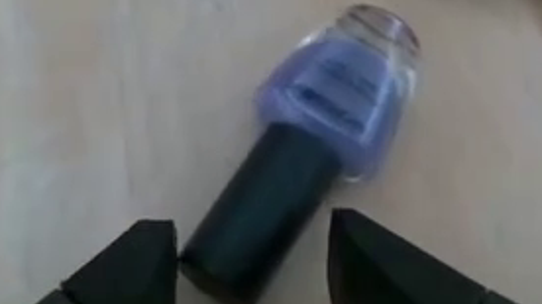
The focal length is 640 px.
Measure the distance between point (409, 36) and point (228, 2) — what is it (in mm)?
39

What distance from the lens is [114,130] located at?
125 millimetres

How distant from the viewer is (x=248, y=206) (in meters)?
0.110

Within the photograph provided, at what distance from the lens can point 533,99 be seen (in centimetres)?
14.2

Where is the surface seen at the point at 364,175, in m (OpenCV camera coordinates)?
(0.017, 0.004, 0.126)

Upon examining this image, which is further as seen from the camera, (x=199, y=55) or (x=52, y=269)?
(x=199, y=55)

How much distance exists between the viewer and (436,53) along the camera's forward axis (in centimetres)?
14.3

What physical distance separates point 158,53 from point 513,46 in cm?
7.8

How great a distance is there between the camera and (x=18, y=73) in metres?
0.126

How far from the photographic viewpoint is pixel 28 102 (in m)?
0.124

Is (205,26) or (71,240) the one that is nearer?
(71,240)

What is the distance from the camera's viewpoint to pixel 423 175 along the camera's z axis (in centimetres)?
13.1

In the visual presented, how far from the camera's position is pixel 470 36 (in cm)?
14.6

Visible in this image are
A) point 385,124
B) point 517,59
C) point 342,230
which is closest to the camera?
point 342,230

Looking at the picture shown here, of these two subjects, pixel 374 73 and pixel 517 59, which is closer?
pixel 374 73

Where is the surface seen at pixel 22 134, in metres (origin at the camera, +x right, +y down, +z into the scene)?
(-0.049, -0.003, 0.121)

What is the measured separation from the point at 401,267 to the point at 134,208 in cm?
5.5

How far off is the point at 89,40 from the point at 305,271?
0.213 ft

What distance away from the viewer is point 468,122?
138 millimetres

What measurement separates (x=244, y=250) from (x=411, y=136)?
0.153ft

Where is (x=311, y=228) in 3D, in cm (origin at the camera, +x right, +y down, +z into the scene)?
(0.7, 1.4, 12.3)

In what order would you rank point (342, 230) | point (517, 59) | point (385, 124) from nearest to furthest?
point (342, 230) → point (385, 124) → point (517, 59)
